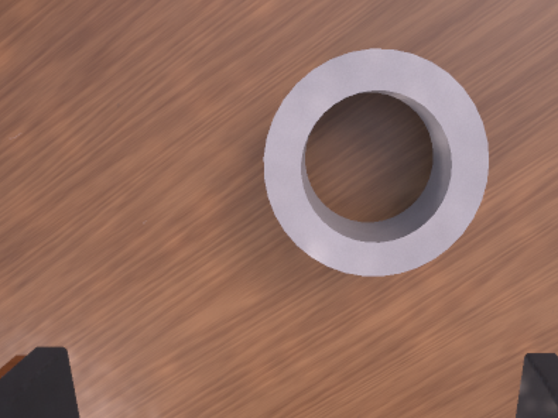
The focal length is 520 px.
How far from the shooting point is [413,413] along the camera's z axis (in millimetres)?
335

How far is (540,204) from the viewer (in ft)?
0.98

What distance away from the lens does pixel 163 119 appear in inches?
12.29

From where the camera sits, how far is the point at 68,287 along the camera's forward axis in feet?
1.11

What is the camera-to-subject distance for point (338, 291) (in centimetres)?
32.3

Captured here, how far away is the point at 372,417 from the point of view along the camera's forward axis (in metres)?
0.34

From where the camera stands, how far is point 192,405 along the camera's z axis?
0.35 meters

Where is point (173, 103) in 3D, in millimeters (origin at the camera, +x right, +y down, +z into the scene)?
(-59, -59, 310)

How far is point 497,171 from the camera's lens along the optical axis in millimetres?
299

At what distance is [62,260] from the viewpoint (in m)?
0.34

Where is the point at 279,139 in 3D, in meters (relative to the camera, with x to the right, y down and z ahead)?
(0.001, -0.034, 0.260)
